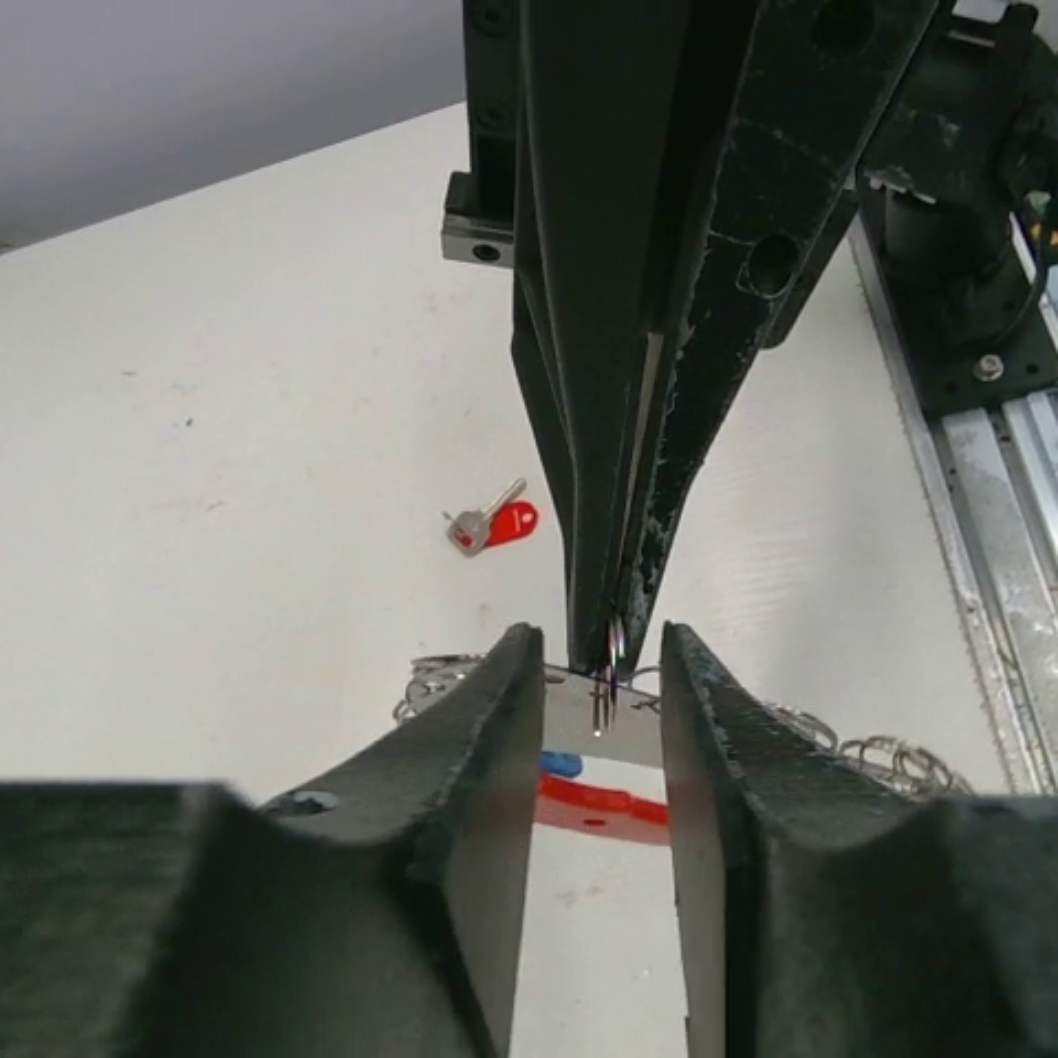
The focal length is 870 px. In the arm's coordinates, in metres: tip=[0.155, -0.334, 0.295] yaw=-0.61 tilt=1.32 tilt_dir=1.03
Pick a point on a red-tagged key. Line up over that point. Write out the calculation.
Red-tagged key: pixel (519, 519)
Where the gripper would land: (618, 655)
Gap right in the picture ~ -0.129 m
Gap up in the picture ~ 0.166 m
Picture right, in the arm's axes = (cos(yaw), sin(yaw)) = (cos(-0.61), sin(-0.61)) = (0.820, -0.573)
Picture up, in the arm's axes = (-sin(yaw), cos(yaw)) = (0.573, 0.820)
Move = gap right * picture right + gap up * picture up = -0.129 * (0.820, -0.573) + 0.166 * (0.573, 0.820) = (-0.011, 0.210) m
Goal = tip + move = (0.155, -0.334) + (-0.011, 0.210) = (0.144, -0.124) m
Length of the move = sqrt((-0.011)**2 + 0.210**2) = 0.210 m
Lined up before the move (within 0.02 m)? 0.210 >= 0.02, so no
